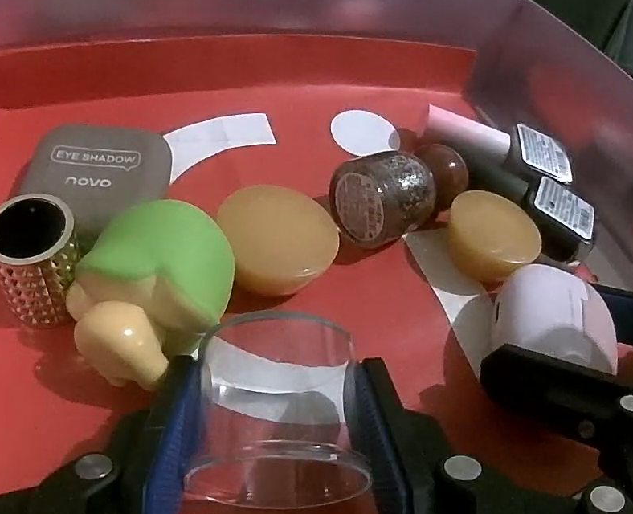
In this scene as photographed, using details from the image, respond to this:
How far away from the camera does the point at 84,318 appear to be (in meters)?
0.103

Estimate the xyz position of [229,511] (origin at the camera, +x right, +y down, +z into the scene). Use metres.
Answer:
(-0.020, 0.060, 0.105)

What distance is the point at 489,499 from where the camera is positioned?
7.0 centimetres

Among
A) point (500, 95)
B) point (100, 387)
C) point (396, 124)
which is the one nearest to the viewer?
point (100, 387)

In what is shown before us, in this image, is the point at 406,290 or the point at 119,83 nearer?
the point at 406,290

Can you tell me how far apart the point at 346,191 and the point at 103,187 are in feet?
0.264

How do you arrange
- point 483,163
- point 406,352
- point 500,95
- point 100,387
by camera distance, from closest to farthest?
point 100,387
point 406,352
point 483,163
point 500,95

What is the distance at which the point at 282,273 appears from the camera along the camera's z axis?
0.137 meters

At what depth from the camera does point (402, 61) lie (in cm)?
23.4

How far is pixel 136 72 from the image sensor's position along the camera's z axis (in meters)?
0.187

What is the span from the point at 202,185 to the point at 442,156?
3.58 inches

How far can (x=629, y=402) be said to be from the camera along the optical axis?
0.096 m

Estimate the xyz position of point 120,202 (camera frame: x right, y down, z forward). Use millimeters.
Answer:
(-57, -16, 136)

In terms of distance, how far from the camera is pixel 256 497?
0.105 metres

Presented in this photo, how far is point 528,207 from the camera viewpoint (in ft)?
0.596

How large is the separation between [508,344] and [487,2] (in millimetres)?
190

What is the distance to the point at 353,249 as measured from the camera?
0.569ft

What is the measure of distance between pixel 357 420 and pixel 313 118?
0.148 metres

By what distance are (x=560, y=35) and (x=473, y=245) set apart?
0.149 m

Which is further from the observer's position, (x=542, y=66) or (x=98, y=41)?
(x=542, y=66)

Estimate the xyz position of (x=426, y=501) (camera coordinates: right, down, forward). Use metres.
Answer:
(0.018, 0.040, 0.072)

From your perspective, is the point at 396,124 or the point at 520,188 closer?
the point at 520,188

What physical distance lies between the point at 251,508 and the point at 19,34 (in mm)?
185
